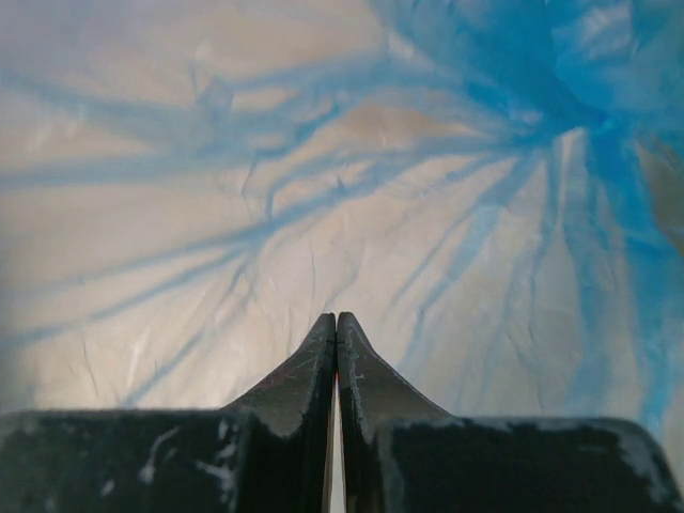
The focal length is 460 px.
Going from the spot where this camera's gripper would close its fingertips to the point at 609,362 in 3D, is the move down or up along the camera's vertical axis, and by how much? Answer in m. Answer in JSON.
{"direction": "down", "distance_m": 0.027}

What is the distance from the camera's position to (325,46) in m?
0.367

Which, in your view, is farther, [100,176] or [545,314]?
[100,176]

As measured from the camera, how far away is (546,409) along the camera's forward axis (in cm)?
20.4

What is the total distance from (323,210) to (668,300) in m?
0.196

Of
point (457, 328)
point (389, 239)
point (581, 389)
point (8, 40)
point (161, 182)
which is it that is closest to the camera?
point (581, 389)

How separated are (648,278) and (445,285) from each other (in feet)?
0.325

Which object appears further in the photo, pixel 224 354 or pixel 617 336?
pixel 224 354

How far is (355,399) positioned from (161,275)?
0.839 feet

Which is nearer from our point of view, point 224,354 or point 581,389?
point 581,389

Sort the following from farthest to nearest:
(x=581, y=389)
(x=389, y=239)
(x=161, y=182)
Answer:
1. (x=161, y=182)
2. (x=389, y=239)
3. (x=581, y=389)

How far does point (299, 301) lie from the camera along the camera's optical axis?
268 mm

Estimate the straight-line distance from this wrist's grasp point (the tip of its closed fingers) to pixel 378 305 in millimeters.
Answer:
108

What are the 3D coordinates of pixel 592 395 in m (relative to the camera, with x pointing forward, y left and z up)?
(0.202, -0.112, -0.062)

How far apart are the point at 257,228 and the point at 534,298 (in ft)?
0.580

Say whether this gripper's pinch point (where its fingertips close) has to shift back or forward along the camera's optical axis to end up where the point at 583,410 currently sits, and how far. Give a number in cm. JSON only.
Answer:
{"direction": "forward", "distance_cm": 5.1}

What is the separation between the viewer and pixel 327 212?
300 millimetres

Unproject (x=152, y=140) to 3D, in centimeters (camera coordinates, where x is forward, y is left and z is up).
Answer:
(39.0, 15.9, 9.7)

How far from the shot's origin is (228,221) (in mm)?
319

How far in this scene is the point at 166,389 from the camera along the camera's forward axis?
259 mm

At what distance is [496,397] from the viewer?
212mm

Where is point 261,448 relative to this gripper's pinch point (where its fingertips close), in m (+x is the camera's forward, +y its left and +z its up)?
(-0.111, 0.006, 0.006)

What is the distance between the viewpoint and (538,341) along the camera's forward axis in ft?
0.725

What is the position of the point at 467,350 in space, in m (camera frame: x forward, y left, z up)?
(0.228, -0.062, -0.046)

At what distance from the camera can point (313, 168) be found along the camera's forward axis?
325 millimetres

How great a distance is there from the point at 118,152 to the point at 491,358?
0.340 metres
